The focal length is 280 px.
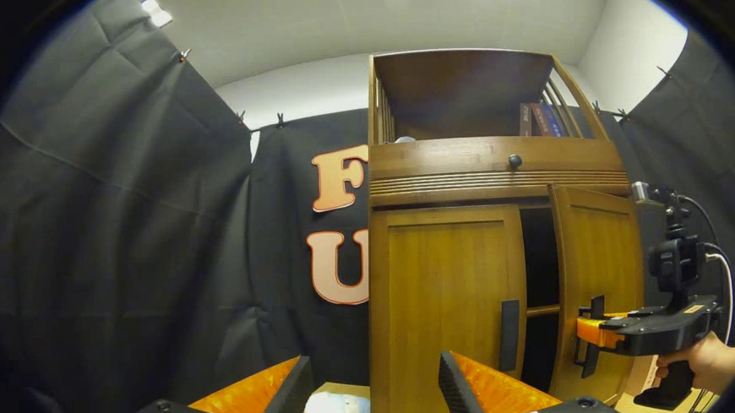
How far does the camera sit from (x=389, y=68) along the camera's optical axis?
0.804m

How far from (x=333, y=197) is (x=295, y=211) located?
0.645 feet

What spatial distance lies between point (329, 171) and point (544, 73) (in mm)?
959

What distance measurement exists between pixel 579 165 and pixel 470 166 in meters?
0.251

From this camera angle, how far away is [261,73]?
2.432m

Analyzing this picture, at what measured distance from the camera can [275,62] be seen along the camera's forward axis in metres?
2.309

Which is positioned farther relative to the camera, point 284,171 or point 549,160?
point 284,171

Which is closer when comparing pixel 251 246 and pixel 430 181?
pixel 430 181

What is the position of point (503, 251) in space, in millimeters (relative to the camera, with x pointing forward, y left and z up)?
(436, -244, -86)

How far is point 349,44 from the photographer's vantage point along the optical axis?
7.077 ft

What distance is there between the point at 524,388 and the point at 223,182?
45.63 inches

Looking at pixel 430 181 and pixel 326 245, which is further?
pixel 326 245

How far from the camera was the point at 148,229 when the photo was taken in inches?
23.38

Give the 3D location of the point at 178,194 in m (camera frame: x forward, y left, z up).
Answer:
(0.740, 0.623, 0.064)

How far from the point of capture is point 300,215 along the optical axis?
111.3 cm

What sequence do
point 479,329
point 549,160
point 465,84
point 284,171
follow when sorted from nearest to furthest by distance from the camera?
point 479,329 < point 549,160 < point 465,84 < point 284,171

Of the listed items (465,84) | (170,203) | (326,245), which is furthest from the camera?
(326,245)

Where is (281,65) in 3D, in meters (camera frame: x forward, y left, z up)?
(2.373, 0.883, 1.699)

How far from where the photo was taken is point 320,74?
223.7 cm

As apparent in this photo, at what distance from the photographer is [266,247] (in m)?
1.070

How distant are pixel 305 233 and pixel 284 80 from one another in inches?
80.79

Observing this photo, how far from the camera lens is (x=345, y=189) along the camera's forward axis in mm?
1056

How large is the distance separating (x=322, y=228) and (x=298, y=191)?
0.793 ft
